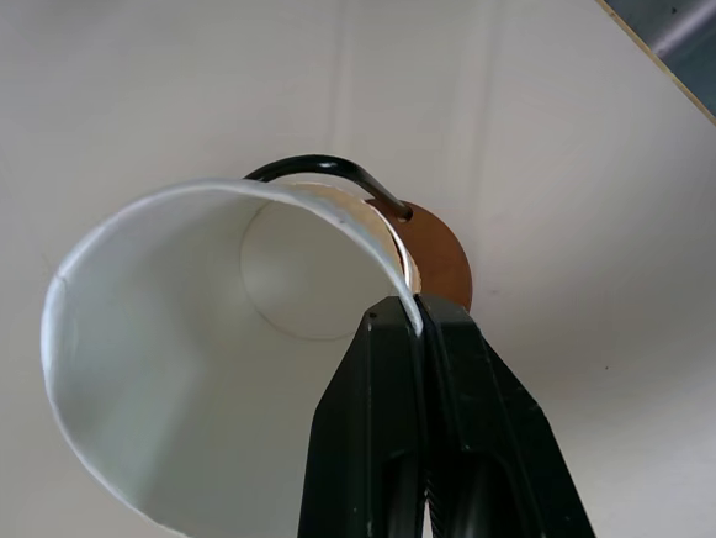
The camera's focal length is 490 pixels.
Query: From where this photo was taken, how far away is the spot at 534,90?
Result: roughly 27.3 cm
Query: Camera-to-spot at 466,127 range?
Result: roughly 28.3 cm
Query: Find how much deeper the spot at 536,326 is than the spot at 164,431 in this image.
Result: roughly 16.3 cm
